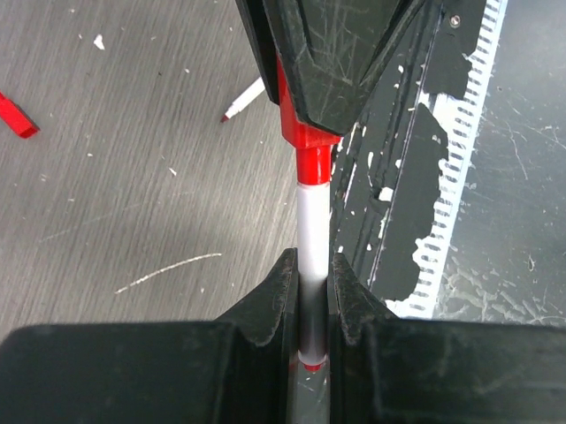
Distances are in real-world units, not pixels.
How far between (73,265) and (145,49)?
16.6 cm

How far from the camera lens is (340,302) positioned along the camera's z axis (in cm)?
9.0

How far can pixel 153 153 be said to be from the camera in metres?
0.294

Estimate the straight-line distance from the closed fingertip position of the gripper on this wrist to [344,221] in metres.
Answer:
0.177

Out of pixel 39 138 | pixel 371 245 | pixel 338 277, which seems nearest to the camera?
pixel 338 277

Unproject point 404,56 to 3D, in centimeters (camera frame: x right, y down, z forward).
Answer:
(11.0, -13.9, 33.4)

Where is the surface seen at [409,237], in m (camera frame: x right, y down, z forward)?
(0.112, 0.022, 0.330)

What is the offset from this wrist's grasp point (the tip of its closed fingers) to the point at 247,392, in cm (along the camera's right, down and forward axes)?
(-1.4, -0.1, -11.1)

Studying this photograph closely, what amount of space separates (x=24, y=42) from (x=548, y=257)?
479 mm

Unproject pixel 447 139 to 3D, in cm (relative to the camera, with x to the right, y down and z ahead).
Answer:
(15.1, -6.7, 33.9)

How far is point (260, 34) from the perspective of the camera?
88 millimetres

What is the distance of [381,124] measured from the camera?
1.078 feet

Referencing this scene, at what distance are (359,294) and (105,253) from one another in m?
0.242

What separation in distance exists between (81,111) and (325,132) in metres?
0.253

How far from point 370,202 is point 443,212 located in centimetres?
7.2

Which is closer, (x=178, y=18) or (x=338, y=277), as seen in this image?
(x=338, y=277)

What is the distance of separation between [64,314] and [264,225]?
0.509 feet

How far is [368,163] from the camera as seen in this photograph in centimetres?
32.6

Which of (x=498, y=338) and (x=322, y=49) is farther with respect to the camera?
(x=322, y=49)

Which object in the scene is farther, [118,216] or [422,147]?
[422,147]

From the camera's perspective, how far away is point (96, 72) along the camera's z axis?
0.946 feet

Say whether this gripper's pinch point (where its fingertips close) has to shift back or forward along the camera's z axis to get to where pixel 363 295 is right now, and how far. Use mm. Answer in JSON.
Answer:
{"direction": "back", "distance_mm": 54}

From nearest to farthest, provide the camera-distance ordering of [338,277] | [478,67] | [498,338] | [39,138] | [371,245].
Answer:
[498,338]
[338,277]
[39,138]
[371,245]
[478,67]

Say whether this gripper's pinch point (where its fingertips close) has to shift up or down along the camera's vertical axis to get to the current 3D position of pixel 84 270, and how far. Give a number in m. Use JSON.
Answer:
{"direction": "down", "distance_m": 0.023}

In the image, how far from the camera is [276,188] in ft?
1.021

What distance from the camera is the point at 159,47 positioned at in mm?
297

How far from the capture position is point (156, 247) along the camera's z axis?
0.961 feet
